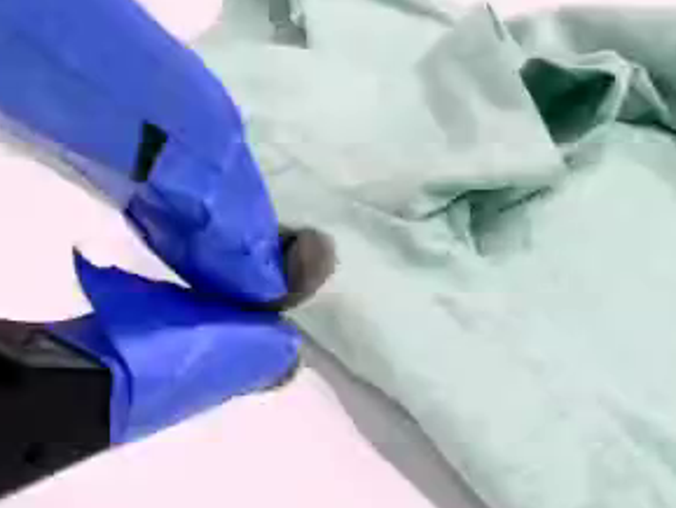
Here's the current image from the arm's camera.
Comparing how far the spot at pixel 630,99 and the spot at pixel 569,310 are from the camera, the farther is the spot at pixel 630,99.
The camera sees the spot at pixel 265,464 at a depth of 6.7 inches.
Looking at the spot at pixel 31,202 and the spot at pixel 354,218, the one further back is the spot at pixel 31,202.
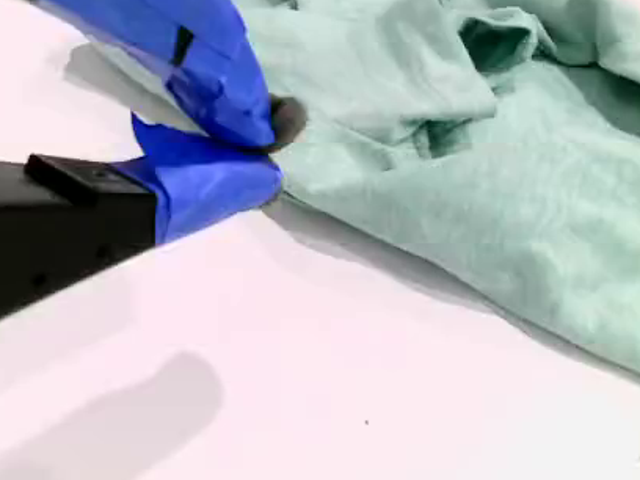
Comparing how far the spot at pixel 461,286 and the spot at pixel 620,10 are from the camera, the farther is the spot at pixel 620,10.
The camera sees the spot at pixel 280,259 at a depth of 7.0 inches.
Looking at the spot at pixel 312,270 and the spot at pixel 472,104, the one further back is the spot at pixel 472,104.
